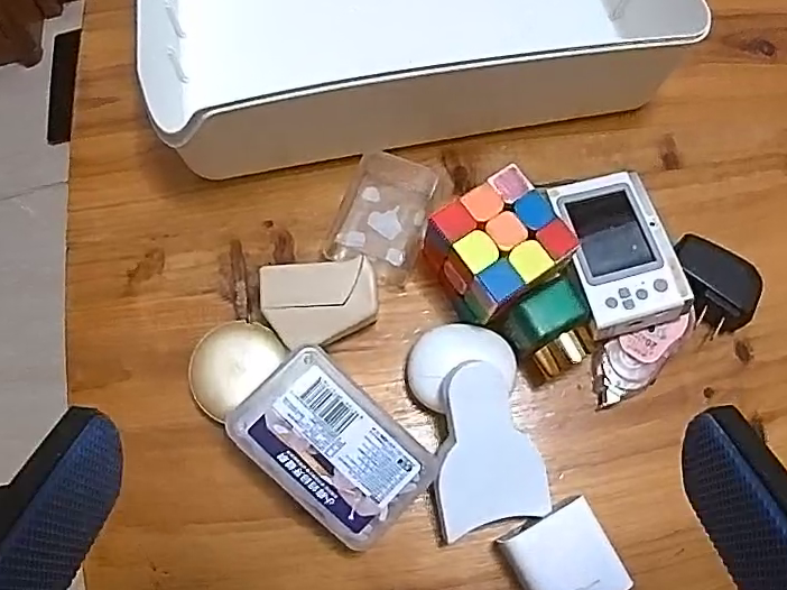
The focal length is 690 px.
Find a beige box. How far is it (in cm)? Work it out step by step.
Pixel: (316, 300)
Endpoints: (258, 310), (378, 298)
Span in the image = √((378 − 258)² + (310 − 298)²) = 121 px
True span ≈ 6.0 cm
Distance from the camera = focal length × true span ÷ span in the image = 690 × 6.0 ÷ 121 = 34.2 cm
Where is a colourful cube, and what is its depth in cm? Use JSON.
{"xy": [501, 241], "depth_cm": 31.9}
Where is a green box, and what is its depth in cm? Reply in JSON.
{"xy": [546, 330], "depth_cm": 32.0}
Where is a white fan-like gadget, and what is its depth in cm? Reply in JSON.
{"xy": [475, 423], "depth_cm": 30.3}
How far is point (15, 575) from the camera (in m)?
0.071
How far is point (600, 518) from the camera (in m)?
0.316
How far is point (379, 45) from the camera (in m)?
0.425
